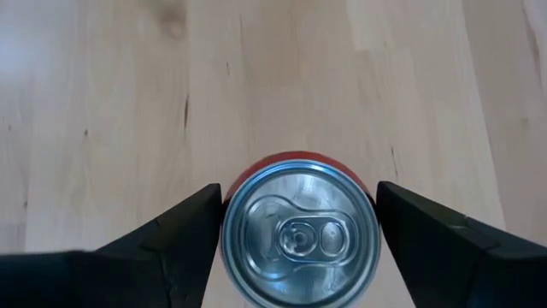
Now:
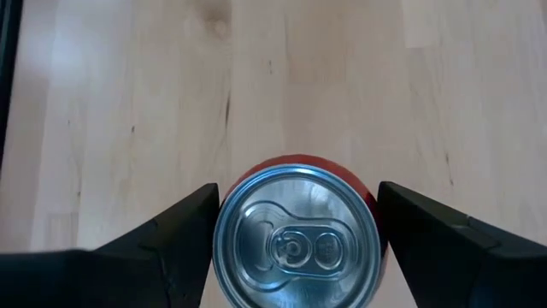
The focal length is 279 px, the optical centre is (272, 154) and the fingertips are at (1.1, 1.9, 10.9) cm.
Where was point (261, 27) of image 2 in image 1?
[216, 30]
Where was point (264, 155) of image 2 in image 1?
[227, 154]
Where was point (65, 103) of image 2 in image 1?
[4, 107]
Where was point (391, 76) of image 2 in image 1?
[340, 78]
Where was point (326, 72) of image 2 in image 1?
[280, 74]
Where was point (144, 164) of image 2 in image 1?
[99, 169]
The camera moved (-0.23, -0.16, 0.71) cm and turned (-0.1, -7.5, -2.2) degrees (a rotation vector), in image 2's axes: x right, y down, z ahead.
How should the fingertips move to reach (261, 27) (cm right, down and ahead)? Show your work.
Same point in image 1: (216, 30)
Lens distortion: small
With the camera's turn undone = (216, 30) rotated by (0.1, 7.5, 2.2) degrees = (258, 30)
Parallax in x = 258 - 261 = -3 px, too small to triangulate
Depth by eye ≈ 21.4 cm
Right of the camera = (x - centre x) * depth / focal length = (261 - 272) * 21.4 / 279 = -0.8 cm
Down from the camera = (y - centre y) * depth / focal length = (27 - 154) * 21.4 / 279 = -9.7 cm
From the fingertips = (right, down, depth) - fingertips = (-0.8, -9.7, 21.4) - (1.1, 1.9, 10.9) = (-1.9, -11.6, 10.5) cm
Would the fingertips close on that exact spot? no
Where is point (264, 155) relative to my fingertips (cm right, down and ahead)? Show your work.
Same point in image 1: (227, 154)
Lens distortion: small
With the camera's turn undone = (227, 154) rotated by (0.1, 7.5, 2.2) degrees = (264, 153)
Parallax in y = 153 - 155 = -2 px, too small to triangulate
Depth by eye ≈ 20.2 cm
Right of the camera = (x - centre x) * depth / focal length = (264 - 272) * 20.2 / 279 = -0.6 cm
Down from the camera = (y - centre y) * depth / focal length = (155 - 154) * 20.2 / 279 = 0.1 cm
From the fingertips = (right, down, depth) - fingertips = (-0.6, 0.1, 20.2) - (1.1, 1.9, 10.9) = (-1.7, -1.8, 9.3) cm
Would the fingertips close on that exact spot? no
